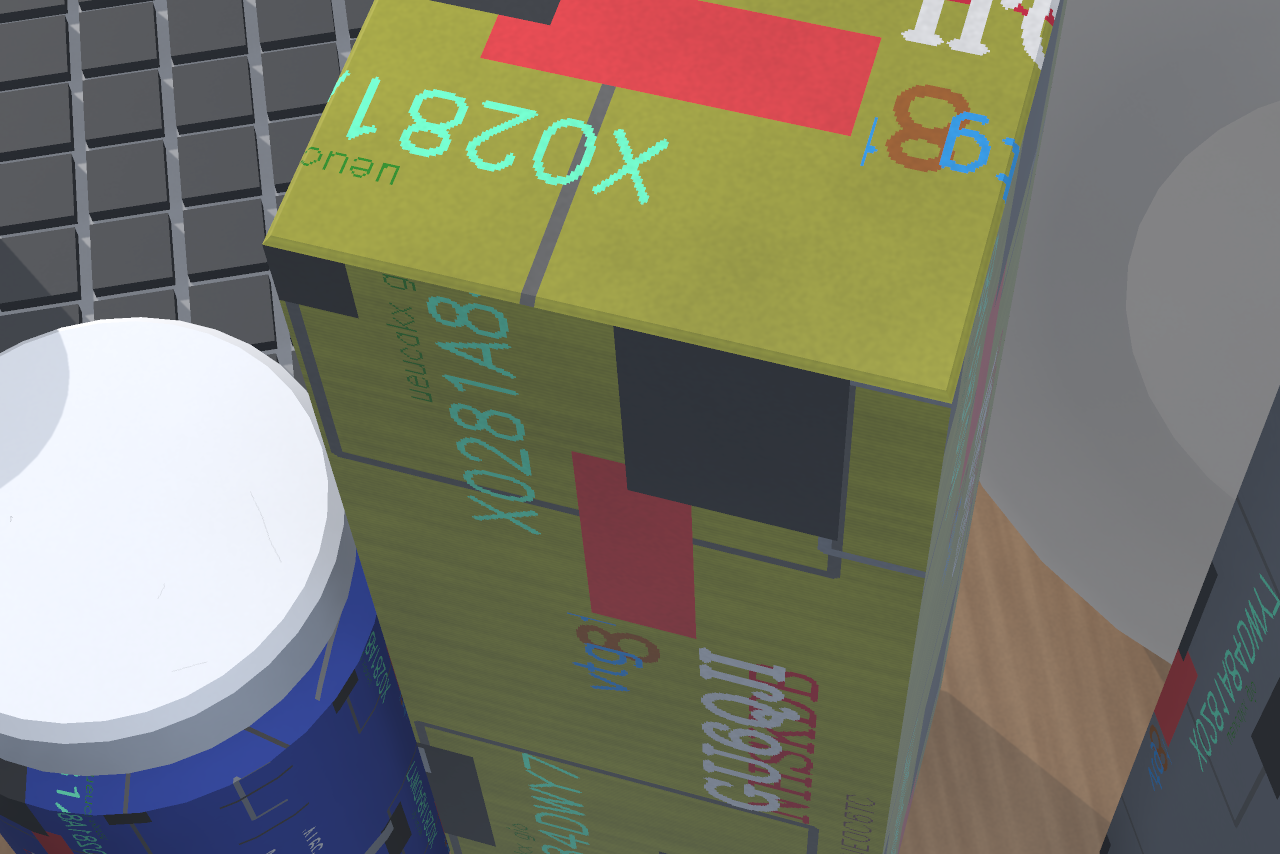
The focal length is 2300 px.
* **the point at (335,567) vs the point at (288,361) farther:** The point at (288,361).
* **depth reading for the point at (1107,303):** 46.2 cm.
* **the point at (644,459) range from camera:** 24.7 cm.
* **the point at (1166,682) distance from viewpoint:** 34.5 cm.
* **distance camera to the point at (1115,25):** 48.5 cm.
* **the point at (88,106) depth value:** 48.3 cm.
